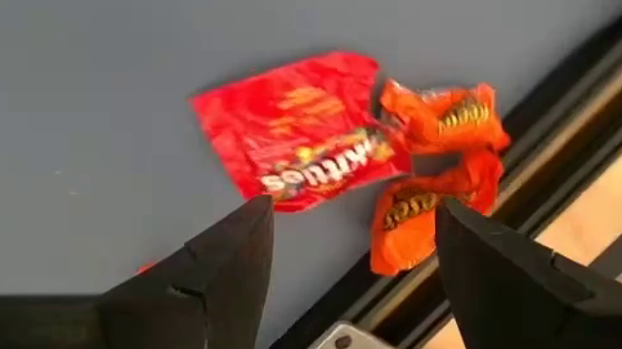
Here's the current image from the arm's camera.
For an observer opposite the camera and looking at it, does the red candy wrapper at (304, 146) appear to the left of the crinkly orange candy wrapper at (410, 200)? no
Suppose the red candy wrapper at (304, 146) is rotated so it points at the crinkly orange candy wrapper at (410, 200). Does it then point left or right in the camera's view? right
